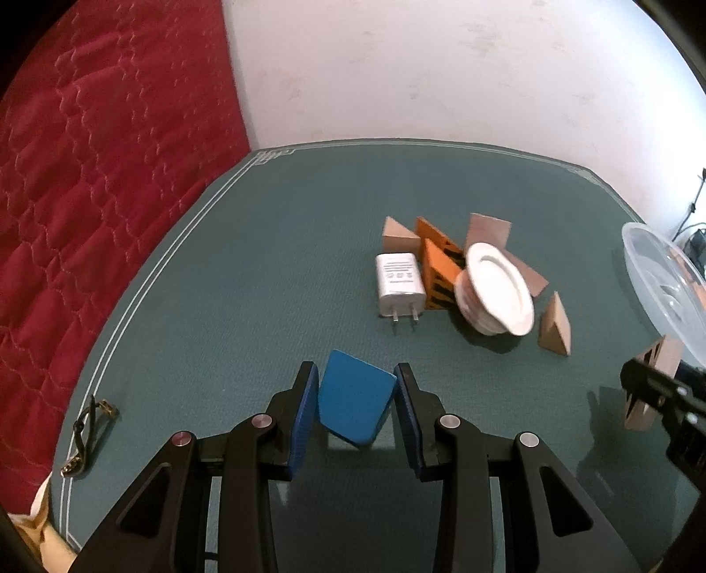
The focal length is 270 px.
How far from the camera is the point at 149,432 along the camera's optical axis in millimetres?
131

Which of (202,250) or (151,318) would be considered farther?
(202,250)

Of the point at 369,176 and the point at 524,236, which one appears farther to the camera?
the point at 369,176

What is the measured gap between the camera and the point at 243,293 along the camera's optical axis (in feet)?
0.696

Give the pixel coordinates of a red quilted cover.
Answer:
(88,199)

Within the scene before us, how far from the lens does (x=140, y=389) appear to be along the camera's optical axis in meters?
0.153

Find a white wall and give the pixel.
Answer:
(441, 66)

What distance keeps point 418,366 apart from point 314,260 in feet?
0.417

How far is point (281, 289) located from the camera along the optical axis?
0.211 m

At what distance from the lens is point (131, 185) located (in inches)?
9.18

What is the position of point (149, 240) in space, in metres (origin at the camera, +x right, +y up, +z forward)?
(-0.266, 0.076, 0.277)

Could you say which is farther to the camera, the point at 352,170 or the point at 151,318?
the point at 352,170

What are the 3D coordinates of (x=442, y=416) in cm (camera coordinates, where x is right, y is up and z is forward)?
(2.7, -3.5, 7.3)

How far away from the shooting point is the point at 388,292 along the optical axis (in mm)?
170

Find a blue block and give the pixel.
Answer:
[353, 406]

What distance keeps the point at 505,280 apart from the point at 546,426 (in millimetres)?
99

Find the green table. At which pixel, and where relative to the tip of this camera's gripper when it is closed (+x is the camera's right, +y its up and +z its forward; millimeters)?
(274, 273), offset (-67, 56, 94)

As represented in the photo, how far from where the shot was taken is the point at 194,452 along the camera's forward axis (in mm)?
56

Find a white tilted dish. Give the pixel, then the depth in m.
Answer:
(497, 289), 0.151 m

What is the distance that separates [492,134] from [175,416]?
65.3 centimetres

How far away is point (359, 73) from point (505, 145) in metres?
0.334

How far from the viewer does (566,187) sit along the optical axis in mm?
319

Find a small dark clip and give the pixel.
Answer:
(88, 437)
